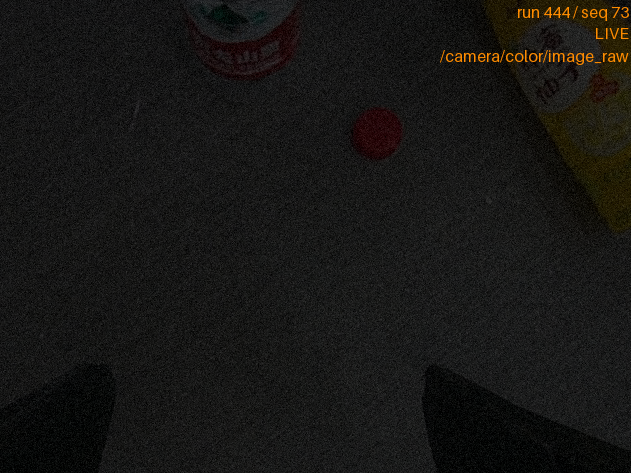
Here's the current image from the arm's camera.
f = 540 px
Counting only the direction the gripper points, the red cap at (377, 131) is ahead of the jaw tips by 22.3 cm.
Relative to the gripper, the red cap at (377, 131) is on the right.
